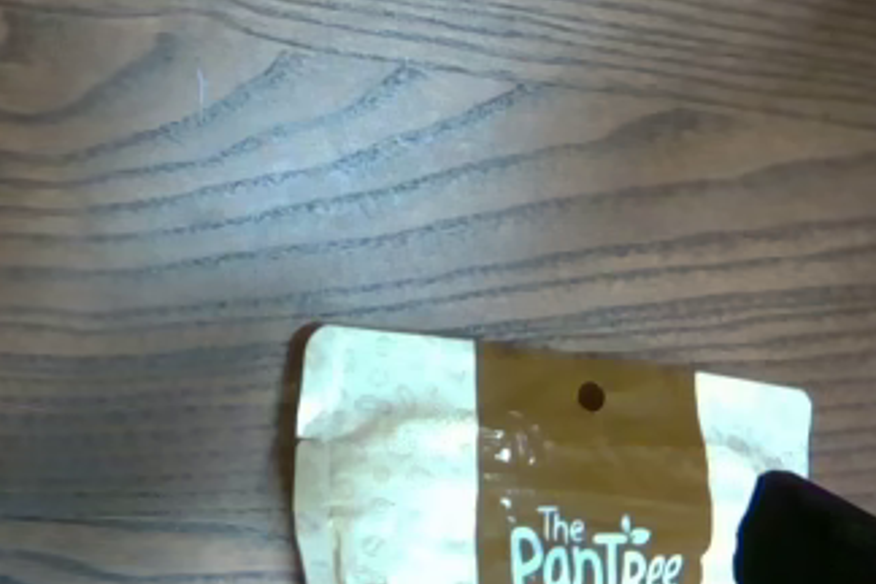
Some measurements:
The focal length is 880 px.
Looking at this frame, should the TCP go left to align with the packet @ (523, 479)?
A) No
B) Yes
A
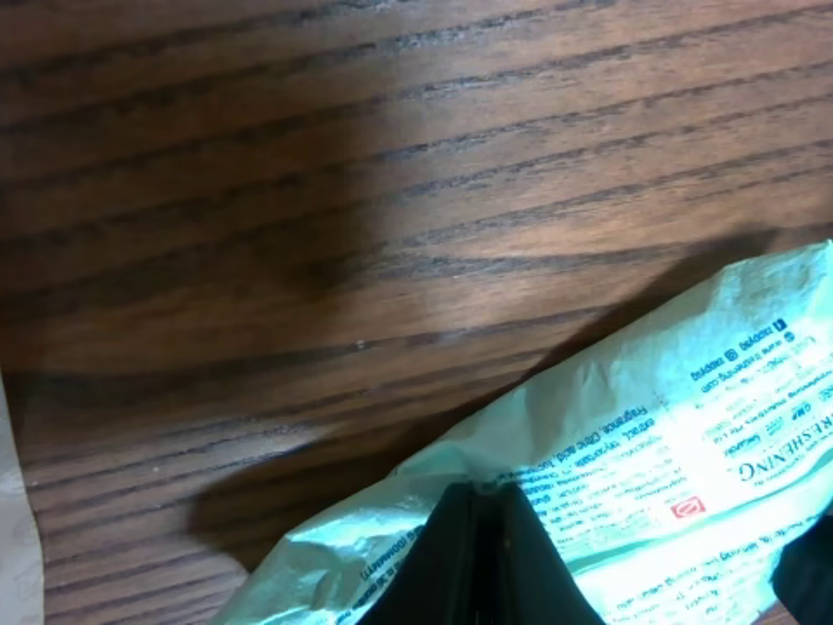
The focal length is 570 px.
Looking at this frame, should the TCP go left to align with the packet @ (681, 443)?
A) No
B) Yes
A
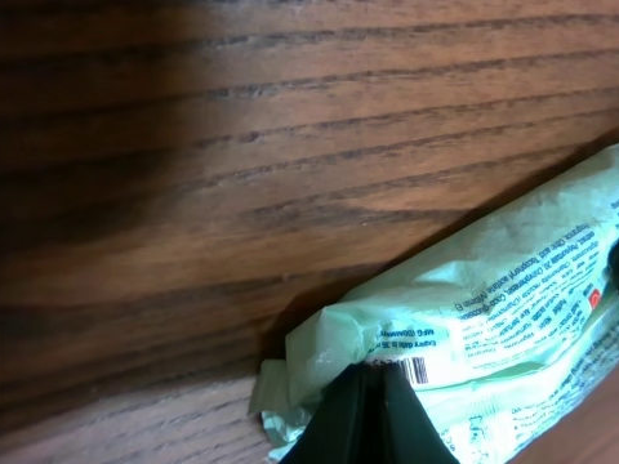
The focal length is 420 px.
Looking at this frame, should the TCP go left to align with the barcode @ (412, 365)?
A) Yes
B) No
B
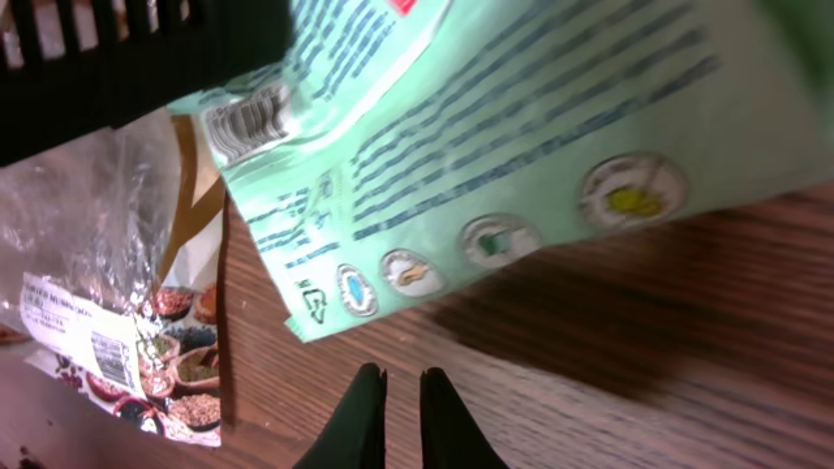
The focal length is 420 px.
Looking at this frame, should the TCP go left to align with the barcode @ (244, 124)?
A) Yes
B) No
A
